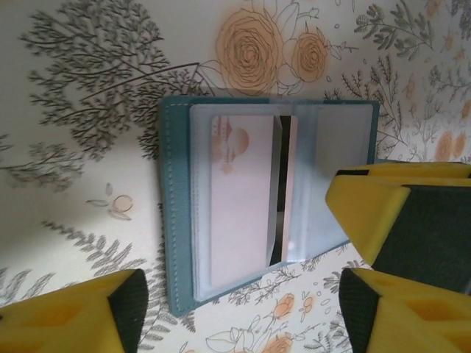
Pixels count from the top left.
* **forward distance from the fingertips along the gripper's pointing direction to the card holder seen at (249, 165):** 60 millimetres
